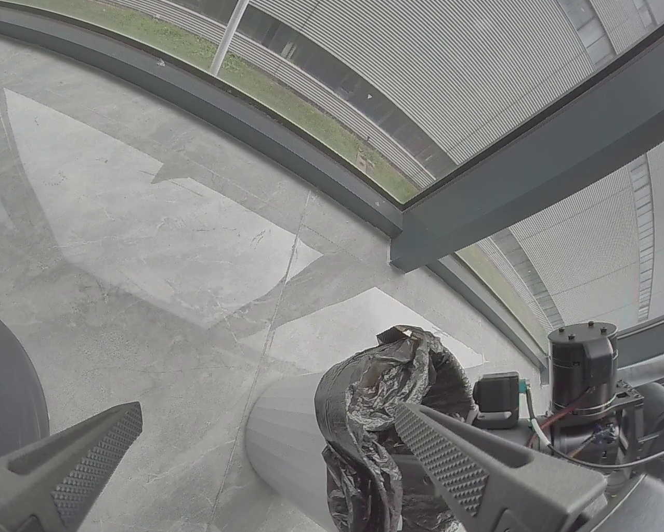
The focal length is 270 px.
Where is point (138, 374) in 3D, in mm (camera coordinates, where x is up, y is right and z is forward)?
(-143, -243, 272)

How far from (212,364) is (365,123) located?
1.864 ft

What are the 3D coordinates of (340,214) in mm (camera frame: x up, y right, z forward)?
(121, 23, 646)

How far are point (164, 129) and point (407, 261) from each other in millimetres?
622

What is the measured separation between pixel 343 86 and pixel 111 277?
555 mm

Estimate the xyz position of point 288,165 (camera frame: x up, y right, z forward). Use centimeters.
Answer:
(22.7, -9.1, 58.1)

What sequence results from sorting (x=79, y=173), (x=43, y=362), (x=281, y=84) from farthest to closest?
(x=281, y=84) > (x=79, y=173) > (x=43, y=362)

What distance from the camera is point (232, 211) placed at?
0.46 m

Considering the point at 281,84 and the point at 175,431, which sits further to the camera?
the point at 281,84

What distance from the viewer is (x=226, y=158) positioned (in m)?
0.49

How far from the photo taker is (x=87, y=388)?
22.1 cm

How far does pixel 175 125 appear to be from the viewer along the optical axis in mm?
440

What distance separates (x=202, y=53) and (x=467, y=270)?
971mm

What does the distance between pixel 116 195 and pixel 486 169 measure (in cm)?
65.2

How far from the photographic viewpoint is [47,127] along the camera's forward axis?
0.27m

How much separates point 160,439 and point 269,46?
69.6 cm

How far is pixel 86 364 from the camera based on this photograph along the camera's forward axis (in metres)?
0.23

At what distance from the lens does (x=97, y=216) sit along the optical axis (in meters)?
0.30

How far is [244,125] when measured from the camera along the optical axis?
0.51 m

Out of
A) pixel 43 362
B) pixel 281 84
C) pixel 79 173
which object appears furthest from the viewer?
pixel 281 84

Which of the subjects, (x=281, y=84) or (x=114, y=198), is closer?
(x=114, y=198)

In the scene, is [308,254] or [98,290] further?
[308,254]

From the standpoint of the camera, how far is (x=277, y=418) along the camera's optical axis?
0.970ft
